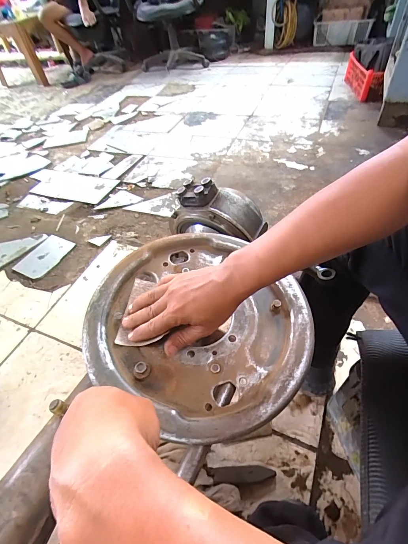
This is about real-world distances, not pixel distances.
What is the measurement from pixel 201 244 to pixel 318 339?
0.297 m

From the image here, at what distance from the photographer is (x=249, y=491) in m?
0.549

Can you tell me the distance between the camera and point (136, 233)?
1066mm

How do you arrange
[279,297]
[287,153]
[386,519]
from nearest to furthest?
[386,519]
[279,297]
[287,153]

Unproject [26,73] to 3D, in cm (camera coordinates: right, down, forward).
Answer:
(-133.6, -149.3, 214.8)

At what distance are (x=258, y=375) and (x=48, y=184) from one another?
130.7cm

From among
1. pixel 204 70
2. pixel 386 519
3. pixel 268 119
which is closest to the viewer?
pixel 386 519

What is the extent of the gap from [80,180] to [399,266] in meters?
1.305

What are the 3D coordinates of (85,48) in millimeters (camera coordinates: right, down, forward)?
(-905, -1703, 2172)

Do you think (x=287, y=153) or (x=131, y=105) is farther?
(x=131, y=105)

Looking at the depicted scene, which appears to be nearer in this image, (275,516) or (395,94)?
(275,516)

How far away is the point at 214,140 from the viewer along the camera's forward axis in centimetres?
145.5

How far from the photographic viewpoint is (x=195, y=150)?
140.9 centimetres

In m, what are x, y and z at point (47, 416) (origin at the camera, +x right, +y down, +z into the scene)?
(-0.360, 0.332, 0.656)

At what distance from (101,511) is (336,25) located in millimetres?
2404

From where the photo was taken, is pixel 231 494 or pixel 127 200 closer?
pixel 231 494

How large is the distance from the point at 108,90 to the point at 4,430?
7.216ft

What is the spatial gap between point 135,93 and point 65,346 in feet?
6.224

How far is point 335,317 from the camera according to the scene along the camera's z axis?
542mm

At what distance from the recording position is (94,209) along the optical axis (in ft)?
3.840

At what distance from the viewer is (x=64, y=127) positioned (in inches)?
64.79

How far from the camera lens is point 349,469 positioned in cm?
55.8

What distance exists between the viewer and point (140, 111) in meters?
1.758
